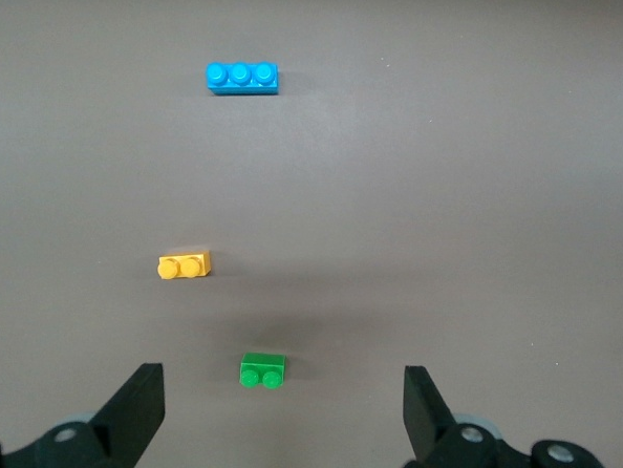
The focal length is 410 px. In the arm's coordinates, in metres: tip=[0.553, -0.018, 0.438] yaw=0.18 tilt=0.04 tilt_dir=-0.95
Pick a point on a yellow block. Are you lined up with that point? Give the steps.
Yellow block: at (193, 263)
Going straight down, the gripper lands at: (300, 226)
Error right in the image: about -0.147 m
Error up in the image: about -0.042 m
Image right, in the arm's axes = (cos(yaw), sin(yaw)) = (cos(0.18), sin(0.18)) = (0.984, 0.179)
Image up, in the arm's axes = (-sin(yaw), cos(yaw)) = (-0.179, 0.984)
Move = error right * image right + error up * image up = -0.147 * (0.984, 0.179) + (-0.042) * (-0.179, 0.984) = (-0.137, -0.068) m
Goal = tip + move = (0.553, -0.018) + (-0.137, -0.068) = (0.416, -0.086) m
Distance to move = sqrt((-0.137)^2 + (-0.068)^2) = 0.153 m
Lined up (within 0.02 m)? 0.153 >= 0.02, so no
